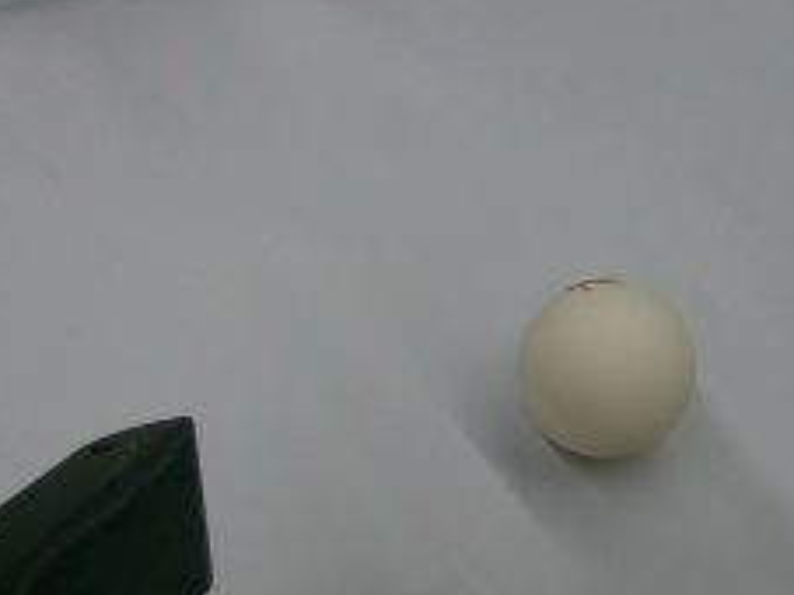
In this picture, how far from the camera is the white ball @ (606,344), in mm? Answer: Around 155 millimetres.
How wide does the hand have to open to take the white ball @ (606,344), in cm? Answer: Around 3.7 centimetres.
